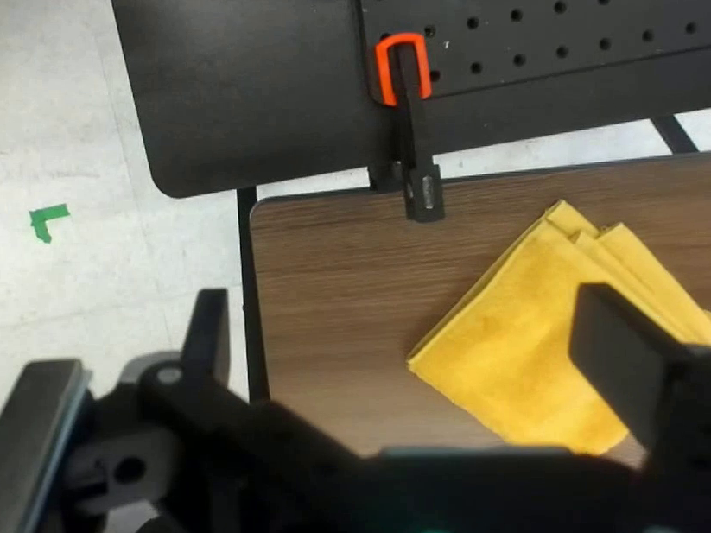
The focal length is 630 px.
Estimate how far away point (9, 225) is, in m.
1.235
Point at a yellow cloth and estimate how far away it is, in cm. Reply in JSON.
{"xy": [490, 358], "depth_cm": 50.9}
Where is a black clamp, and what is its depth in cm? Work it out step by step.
Pixel: (409, 176)
Opposite edges: (390, 36), (409, 219)
Apparent size = sqrt((409 - 390)**2 + (219 - 36)**2) = 184 px
True size ~ 10.5 cm
Distance = focal length * true size / apparent size = 630 * 10.5 / 184 = 36.0 cm
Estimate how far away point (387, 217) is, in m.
0.485
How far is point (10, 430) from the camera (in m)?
0.094
